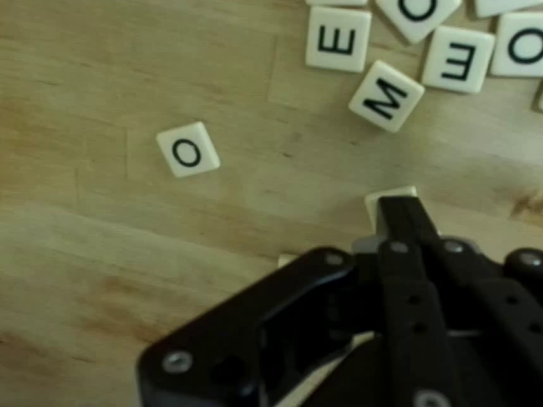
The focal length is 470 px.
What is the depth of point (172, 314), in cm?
22.1
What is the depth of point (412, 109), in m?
0.153
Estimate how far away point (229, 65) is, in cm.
15.9
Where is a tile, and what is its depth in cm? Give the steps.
Pixel: (336, 38)
Edges: (334, 69), (341, 8)
Size in the image = √((341 - 334)² + (69 - 8)²) = 61 px
True size ≈ 1.8 cm
Depth = focal length × true size / size in the image = 470 × 1.8 / 61 = 13.9 cm
